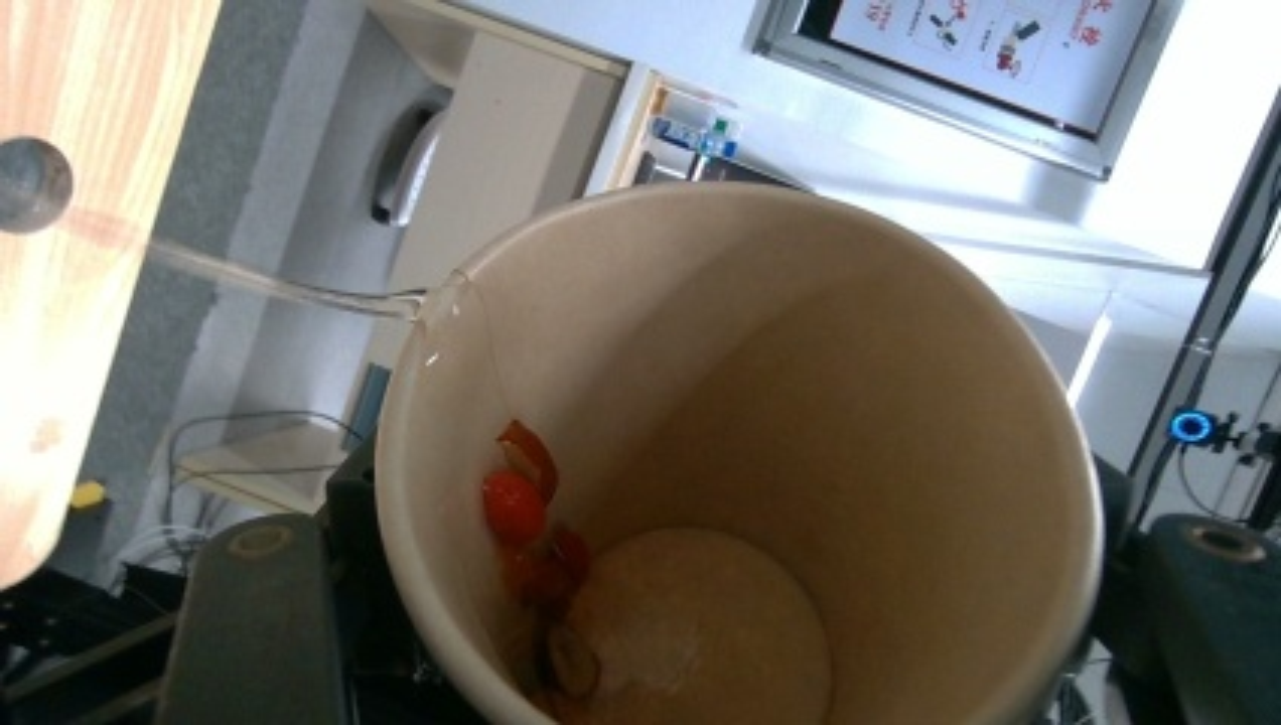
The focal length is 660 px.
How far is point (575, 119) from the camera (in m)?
1.435
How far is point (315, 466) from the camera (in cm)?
151.7
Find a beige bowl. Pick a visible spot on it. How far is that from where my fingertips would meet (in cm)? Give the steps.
Where the fingertips would meet: pixel (690, 412), depth ≈ 11.2 cm
Beige bowl: pixel (784, 388), depth ≈ 12.3 cm
Forward = object depth − fingertip depth = 12.3 − 11.2 = 1.1 cm
Right of the fingertips ≈ 1.9 cm
Down from the fingertips ≈ -0.4 cm
Distance = √(forward² + right² + down²) = √(1.1² + 1.9² + (-0.4)²) = 2.2 cm
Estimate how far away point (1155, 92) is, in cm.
136.1
